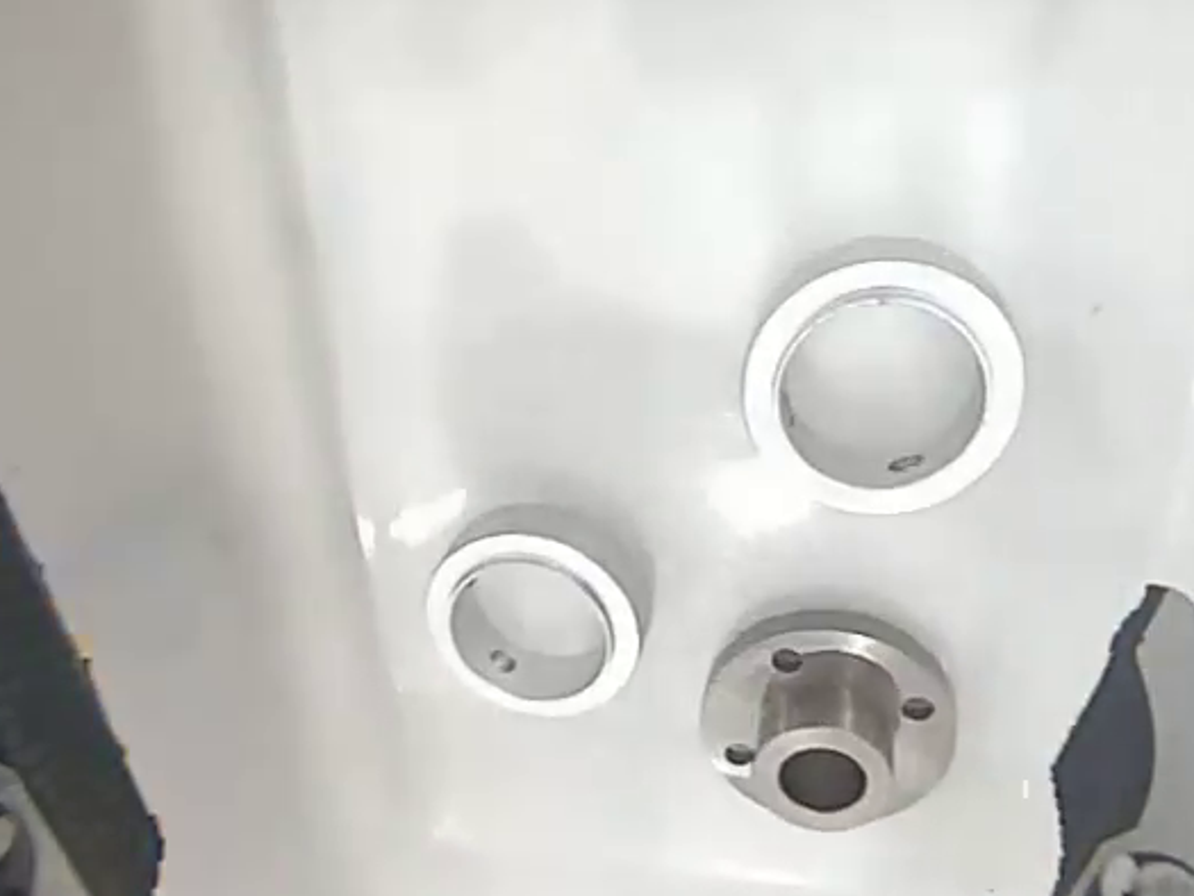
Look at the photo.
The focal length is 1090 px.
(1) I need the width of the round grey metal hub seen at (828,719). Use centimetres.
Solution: 5cm
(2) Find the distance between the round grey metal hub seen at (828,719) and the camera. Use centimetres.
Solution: 23cm
